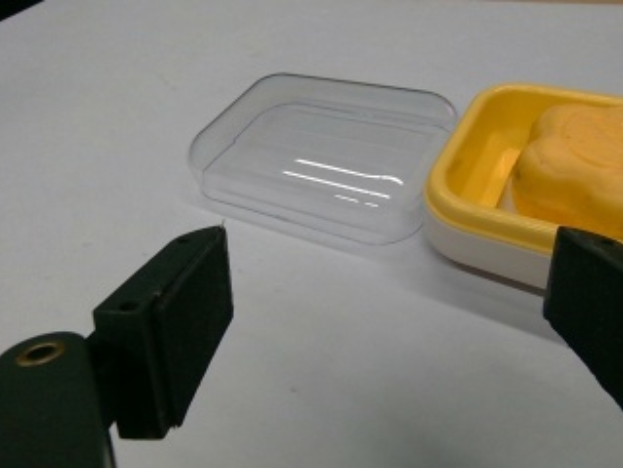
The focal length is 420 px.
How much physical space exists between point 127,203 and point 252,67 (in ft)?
0.494

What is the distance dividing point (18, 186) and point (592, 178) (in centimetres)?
30.7

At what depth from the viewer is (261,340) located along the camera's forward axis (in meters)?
0.168

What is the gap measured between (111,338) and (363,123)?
0.692 feet

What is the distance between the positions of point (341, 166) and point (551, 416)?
0.151m

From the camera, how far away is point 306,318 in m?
0.170

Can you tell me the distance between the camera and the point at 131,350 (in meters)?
0.067

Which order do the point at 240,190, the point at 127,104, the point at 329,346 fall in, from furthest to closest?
the point at 127,104, the point at 240,190, the point at 329,346

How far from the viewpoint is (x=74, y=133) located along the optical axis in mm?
306

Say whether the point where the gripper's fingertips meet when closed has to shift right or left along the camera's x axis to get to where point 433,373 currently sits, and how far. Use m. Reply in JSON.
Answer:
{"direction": "right", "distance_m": 0.023}

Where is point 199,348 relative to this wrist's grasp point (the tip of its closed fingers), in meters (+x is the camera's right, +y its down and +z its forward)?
(-0.041, 0.015, -0.029)

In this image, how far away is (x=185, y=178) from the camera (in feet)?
0.815

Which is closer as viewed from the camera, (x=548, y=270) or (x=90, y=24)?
(x=548, y=270)

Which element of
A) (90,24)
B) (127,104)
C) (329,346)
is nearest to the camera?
(329,346)

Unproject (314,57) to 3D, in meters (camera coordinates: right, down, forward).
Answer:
(0.003, -0.133, 0.321)

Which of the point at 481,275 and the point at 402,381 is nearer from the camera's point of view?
the point at 402,381

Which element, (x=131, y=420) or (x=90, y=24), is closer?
(x=131, y=420)

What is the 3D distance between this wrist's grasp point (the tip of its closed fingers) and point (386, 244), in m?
0.077

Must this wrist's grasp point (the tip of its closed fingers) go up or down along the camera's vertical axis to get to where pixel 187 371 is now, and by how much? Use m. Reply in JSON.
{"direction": "down", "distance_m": 0.018}

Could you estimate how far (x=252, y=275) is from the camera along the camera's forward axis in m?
0.190

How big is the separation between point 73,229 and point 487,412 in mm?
220

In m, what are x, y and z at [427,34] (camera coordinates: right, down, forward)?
(0.089, -0.153, 0.315)

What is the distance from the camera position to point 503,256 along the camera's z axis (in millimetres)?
145

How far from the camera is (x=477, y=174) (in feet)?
0.608

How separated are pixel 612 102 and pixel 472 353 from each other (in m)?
0.124

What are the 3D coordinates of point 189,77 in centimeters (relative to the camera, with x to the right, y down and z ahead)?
(-9.3, -12.1, 33.6)

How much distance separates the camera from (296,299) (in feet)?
0.581
